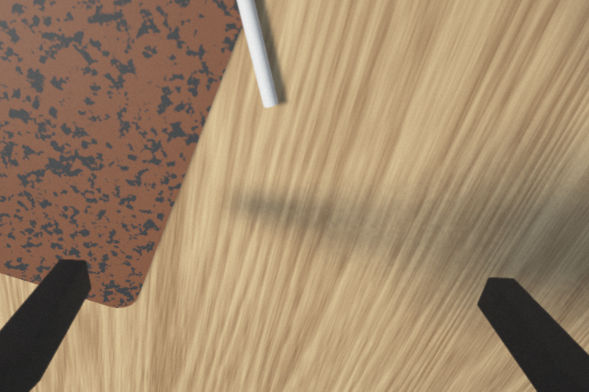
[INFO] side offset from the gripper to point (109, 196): Left 6.1 cm
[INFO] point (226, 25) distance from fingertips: 7.4 cm
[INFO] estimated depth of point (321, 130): 12.6 cm
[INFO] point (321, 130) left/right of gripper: Right
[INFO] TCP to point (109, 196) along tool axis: 4.6 cm
